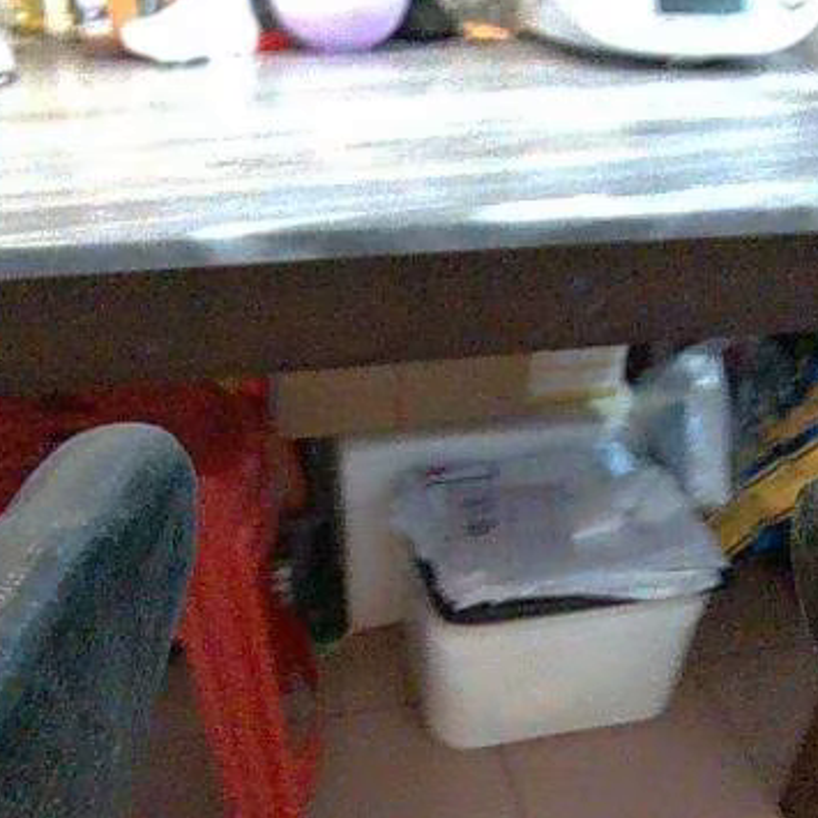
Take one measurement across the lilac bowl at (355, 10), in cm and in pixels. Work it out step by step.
Actual size: about 12.1 cm
Endpoints: (275, 10), (406, 10)
Size in pixels = 406 - 275 = 131 px
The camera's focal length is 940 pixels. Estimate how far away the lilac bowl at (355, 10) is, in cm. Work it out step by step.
Depth = focal length * actual size / size in pixels = 940 * 12.1 / 131 = 86.8 cm
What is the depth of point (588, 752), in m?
1.05
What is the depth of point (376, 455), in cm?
105.0
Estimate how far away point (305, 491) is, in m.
1.13
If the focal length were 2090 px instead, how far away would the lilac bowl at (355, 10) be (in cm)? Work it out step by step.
Depth = focal length * actual size / size in pixels = 2090 * 12.1 / 131 = 193.0 cm
